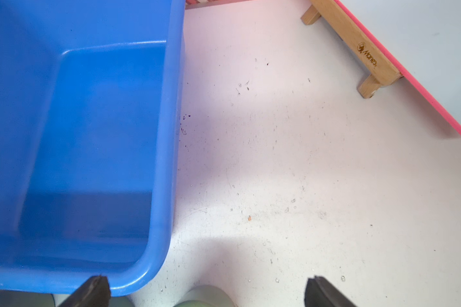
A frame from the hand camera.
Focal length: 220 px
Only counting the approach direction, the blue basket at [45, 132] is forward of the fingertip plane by 29.7 centimetres.
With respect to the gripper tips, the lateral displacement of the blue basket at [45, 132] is 29.1 centimetres left.
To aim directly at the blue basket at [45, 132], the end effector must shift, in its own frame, down.
